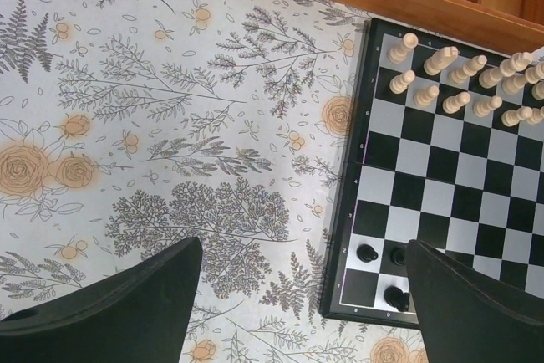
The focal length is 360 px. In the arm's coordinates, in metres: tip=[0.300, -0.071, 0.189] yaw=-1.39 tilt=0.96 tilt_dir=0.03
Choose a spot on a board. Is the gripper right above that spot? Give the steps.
Board: at (471, 185)
Where the gripper would land: (267, 235)
Offset right in the picture ~ 0.198 m
Offset up in the picture ~ 0.047 m
Picture right, in the arm's axes = (cos(yaw), sin(yaw)) = (cos(-1.39), sin(-1.39)) = (0.180, -0.984)
Picture up, in the arm's axes = (-sin(yaw), cos(yaw)) = (0.984, 0.180)
Move = offset right * picture right + offset up * picture up = 0.198 * (0.180, -0.984) + 0.047 * (0.984, 0.180) = (0.082, -0.186) m
New position = tip + move = (0.300, -0.071) + (0.082, -0.186) = (0.382, -0.257) m
Distance to move = sqrt(0.082**2 + (-0.186)**2) = 0.203 m
Lined up (within 0.02 m)? 0.203 >= 0.02, so no
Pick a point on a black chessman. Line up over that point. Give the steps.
Black chessman: at (395, 297)
Where the gripper would land: (267, 235)
Offset right in the picture ~ 0.115 m
Offset up in the picture ~ -0.057 m
Picture right, in the arm's axes = (cos(yaw), sin(yaw)) = (cos(-1.39), sin(-1.39)) = (0.180, -0.984)
Picture up, in the arm's axes = (-sin(yaw), cos(yaw)) = (0.984, 0.180)
Move = offset right * picture right + offset up * picture up = 0.115 * (0.180, -0.984) + (-0.057) * (0.984, 0.180) = (-0.035, -0.123) m
New position = tip + move = (0.300, -0.071) + (-0.035, -0.123) = (0.265, -0.194) m
Distance to move = sqrt((-0.035)**2 + (-0.123)**2) = 0.128 m
Lined up already (within 0.02 m)? 0.128 >= 0.02, so no
